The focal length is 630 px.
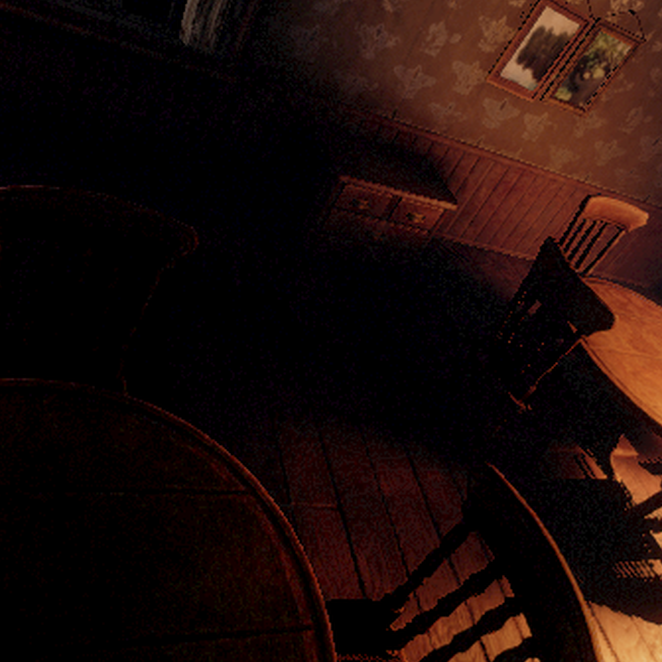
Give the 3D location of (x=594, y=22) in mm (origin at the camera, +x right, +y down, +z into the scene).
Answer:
(1854, -2186, 4260)

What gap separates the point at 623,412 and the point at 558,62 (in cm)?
248

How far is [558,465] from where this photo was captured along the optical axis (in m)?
3.89

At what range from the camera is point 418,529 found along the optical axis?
3.09 m

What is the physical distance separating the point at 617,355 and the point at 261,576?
2516 mm

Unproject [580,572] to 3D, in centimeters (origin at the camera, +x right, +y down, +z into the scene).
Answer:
(125, 119, 336)

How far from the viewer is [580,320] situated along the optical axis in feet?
9.49

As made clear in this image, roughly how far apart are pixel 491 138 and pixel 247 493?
12.6 ft

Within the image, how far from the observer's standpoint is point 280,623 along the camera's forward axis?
1.62m

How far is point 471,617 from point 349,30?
334 centimetres

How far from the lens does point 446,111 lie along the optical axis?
14.8 ft

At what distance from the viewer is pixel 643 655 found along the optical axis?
3170 millimetres

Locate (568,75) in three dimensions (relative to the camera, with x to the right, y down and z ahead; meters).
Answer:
(1.76, -1.90, 4.51)

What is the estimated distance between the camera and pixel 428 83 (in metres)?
4.29

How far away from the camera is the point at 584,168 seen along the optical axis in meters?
5.26

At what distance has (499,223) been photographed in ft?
17.8

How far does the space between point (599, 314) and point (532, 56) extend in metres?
2.38
